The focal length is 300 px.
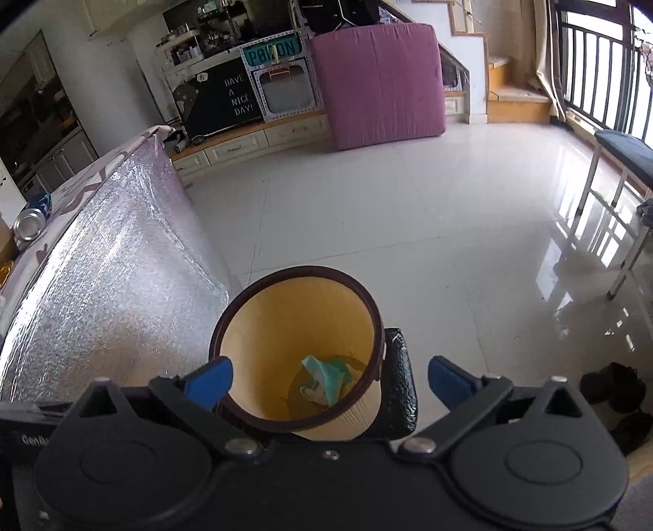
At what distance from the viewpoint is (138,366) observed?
1.253 feet

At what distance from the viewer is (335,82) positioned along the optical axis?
4.781ft

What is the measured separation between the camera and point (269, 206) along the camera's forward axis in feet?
5.165

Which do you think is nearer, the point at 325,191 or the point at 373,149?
the point at 325,191

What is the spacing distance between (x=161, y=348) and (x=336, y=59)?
1659 mm

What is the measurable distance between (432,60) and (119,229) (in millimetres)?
1777

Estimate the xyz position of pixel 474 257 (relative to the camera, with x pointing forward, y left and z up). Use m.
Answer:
(1.073, -0.533, 0.100)

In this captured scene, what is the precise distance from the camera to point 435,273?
1067 mm

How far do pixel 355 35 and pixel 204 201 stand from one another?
1.380 m

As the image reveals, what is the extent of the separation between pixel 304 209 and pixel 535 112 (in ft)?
6.236

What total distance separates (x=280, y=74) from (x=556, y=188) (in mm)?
1740

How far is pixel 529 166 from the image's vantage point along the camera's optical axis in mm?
1393

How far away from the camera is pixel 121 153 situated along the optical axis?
40.0cm

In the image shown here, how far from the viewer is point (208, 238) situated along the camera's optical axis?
695 millimetres

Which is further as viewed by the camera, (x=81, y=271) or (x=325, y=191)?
(x=325, y=191)

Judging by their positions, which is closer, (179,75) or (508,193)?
(508,193)

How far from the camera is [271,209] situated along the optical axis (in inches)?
61.19

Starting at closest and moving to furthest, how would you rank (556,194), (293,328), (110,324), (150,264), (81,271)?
(81,271), (110,324), (150,264), (293,328), (556,194)

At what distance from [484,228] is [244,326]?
1072mm

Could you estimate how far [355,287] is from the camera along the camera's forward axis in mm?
436

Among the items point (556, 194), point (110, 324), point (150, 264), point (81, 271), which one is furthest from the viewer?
point (556, 194)

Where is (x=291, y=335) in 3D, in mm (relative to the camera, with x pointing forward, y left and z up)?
(564, 80, -97)

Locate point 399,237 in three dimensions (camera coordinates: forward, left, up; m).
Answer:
(1.222, -0.268, 0.188)
